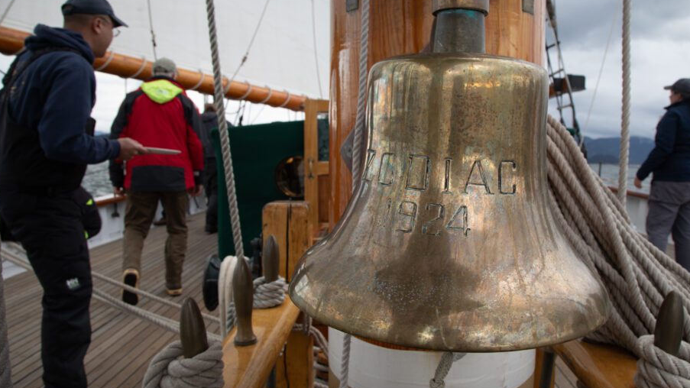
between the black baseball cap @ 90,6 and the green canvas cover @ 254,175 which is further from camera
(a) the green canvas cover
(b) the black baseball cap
a
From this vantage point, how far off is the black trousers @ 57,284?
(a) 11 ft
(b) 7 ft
b
